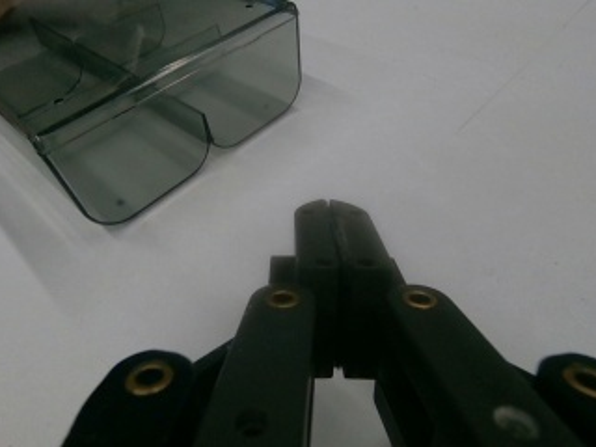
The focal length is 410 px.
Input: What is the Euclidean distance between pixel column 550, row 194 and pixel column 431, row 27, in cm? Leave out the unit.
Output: 15
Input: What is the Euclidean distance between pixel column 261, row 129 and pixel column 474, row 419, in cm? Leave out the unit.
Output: 17
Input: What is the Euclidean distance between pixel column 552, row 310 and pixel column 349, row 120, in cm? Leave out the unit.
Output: 12
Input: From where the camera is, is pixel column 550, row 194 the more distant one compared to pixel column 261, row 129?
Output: No.
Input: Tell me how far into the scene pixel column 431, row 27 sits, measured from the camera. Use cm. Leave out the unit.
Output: 26
